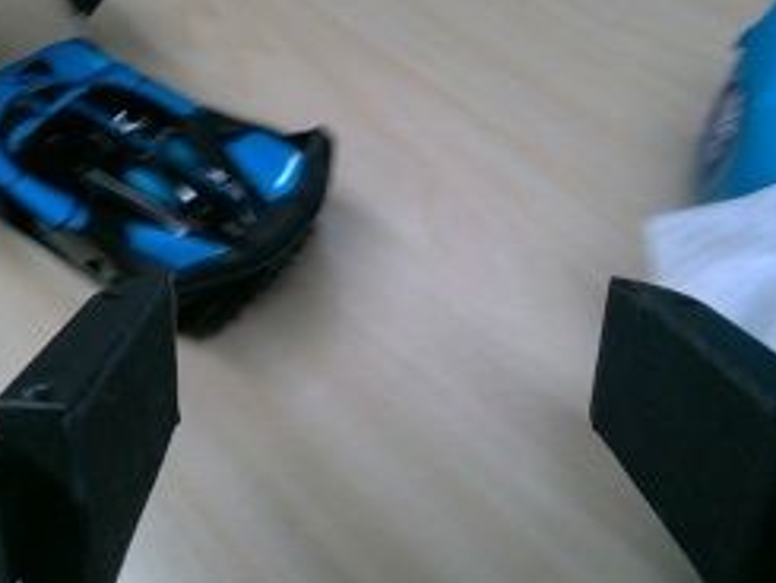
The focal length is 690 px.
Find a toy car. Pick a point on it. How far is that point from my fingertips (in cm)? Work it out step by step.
Where the fingertips would meet: pixel (373, 309), depth ≈ 11.2 cm
Toy car: pixel (153, 185), depth ≈ 19.7 cm
Forward = object depth - fingertip depth = 19.7 - 11.2 = 8.5 cm
Right of the fingertips ≈ -5.6 cm
Down from the fingertips ≈ -3.0 cm
Distance = √(forward² + right² + down²) = √(8.5² + (-5.6)² + (-3.0)²) = 10.6 cm
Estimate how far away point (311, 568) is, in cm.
16.0
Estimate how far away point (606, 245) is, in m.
0.209
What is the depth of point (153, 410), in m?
0.088
